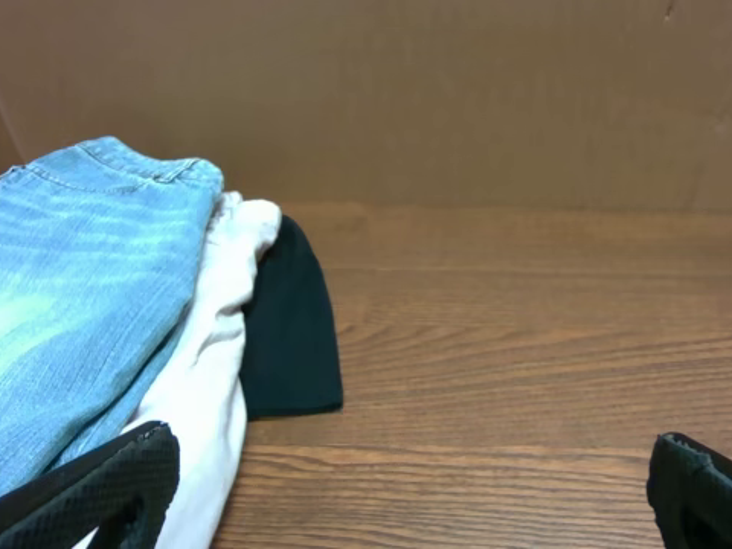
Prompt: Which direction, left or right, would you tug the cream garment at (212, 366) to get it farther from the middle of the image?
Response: left

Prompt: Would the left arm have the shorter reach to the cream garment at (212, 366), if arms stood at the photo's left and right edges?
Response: yes

